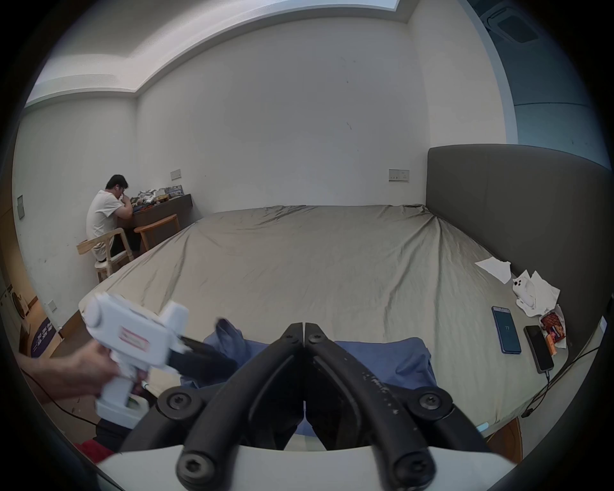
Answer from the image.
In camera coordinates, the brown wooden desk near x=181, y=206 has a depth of 153.3 centimeters.
